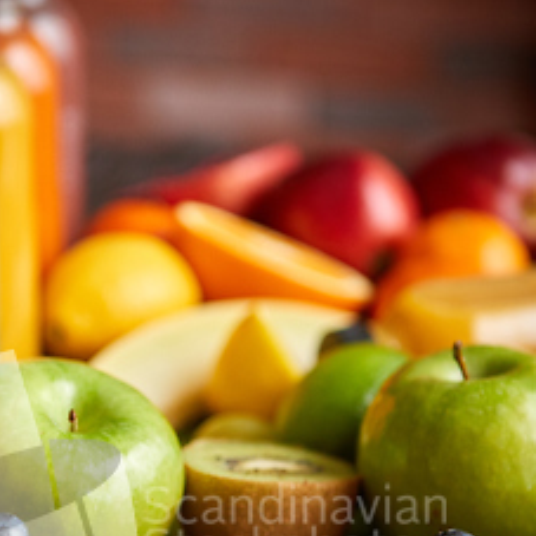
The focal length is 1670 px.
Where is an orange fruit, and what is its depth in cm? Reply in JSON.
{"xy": [260, 260], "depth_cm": 68.1}
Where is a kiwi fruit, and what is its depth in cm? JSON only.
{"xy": [265, 508], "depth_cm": 51.5}
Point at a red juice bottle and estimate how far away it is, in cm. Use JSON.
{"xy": [60, 50], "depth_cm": 73.7}
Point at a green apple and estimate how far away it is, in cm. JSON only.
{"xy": [60, 461], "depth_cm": 49.5}
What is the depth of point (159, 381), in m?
0.617
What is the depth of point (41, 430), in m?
0.499
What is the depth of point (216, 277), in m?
0.691
